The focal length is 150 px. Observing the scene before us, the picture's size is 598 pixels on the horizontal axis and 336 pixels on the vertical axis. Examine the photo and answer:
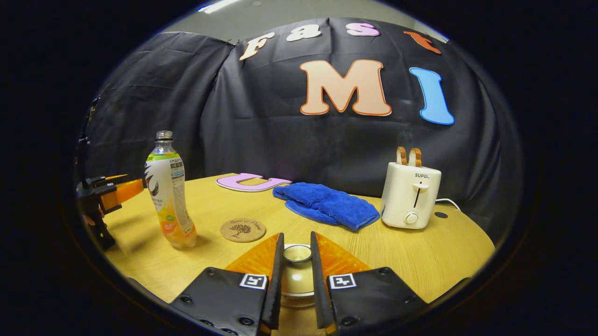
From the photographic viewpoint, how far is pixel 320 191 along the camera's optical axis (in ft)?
1.54

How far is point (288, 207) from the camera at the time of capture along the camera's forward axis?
0.43 meters

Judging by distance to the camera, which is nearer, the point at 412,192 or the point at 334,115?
the point at 412,192

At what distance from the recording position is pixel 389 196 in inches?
12.34

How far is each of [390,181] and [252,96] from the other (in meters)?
0.88

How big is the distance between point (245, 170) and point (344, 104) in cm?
70.1

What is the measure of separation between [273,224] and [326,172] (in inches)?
16.34

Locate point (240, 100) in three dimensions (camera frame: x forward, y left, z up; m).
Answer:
(0.821, 0.377, 0.531)

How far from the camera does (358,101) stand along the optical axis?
1.662ft

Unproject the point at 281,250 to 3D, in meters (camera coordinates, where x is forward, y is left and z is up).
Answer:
(0.112, 0.015, -0.079)

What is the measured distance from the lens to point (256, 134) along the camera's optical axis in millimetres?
805

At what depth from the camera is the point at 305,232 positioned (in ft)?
0.98

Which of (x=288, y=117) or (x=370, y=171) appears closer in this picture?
(x=370, y=171)

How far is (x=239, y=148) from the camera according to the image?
2.882 ft

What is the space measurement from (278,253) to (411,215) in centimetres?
31.4

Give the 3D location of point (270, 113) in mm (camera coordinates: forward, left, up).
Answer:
(733, 148, 352)

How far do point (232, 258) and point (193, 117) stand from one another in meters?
1.05

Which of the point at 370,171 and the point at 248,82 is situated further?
the point at 248,82

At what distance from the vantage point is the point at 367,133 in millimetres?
534

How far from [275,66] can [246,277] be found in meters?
0.97

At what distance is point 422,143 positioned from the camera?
0.43 m

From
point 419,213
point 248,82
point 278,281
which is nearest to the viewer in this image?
point 278,281

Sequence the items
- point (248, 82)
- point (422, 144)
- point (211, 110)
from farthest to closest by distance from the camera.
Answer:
1. point (211, 110)
2. point (248, 82)
3. point (422, 144)
